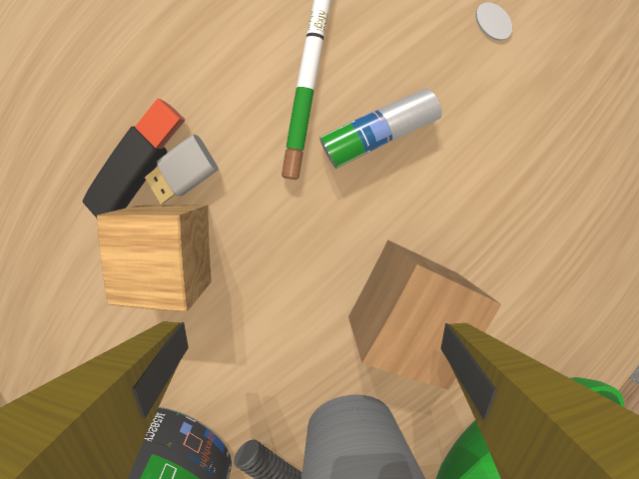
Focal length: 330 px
* **range to pixel (x=173, y=429):** 139 mm
* **the battery at pixel (x=380, y=127) depth value:** 119 mm
* **the cube at pixel (x=155, y=255) distance from lens:** 104 mm
* **camera range to the coin at pixel (x=493, y=21):** 121 mm
* **est. distance the block at pixel (x=414, y=314) to the cube at pixel (x=155, y=255):** 92 mm
